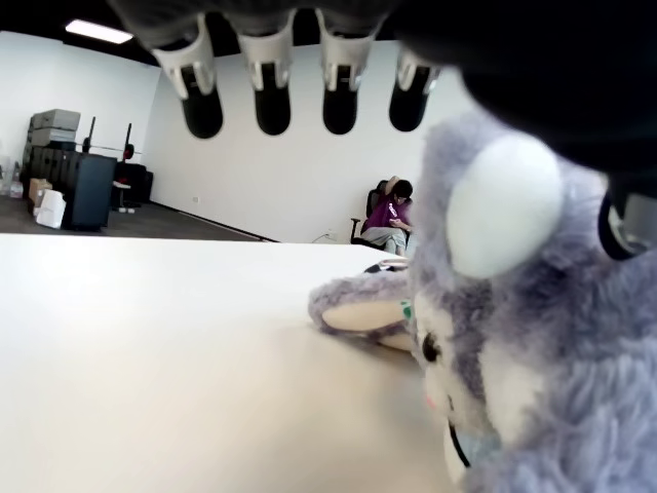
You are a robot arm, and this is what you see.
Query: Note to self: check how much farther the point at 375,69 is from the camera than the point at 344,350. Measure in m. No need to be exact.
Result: Around 3.9 metres
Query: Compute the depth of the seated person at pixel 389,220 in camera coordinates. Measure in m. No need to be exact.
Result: Around 3.7 metres
